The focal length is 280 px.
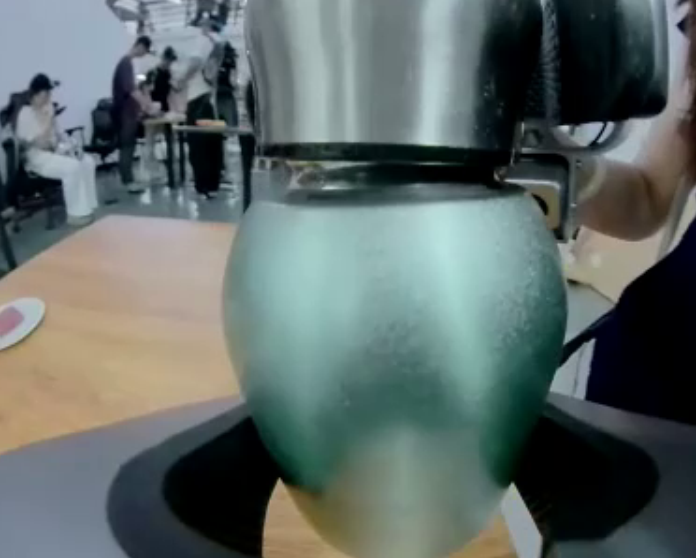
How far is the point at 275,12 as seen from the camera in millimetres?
38

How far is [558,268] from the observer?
0.162 ft

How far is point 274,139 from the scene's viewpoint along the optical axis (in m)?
0.05

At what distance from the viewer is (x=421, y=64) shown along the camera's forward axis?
36 millimetres

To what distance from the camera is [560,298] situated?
0.05m

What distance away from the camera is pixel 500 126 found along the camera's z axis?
4.4cm

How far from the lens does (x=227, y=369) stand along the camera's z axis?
0.22m

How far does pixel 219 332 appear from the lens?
0.26 meters
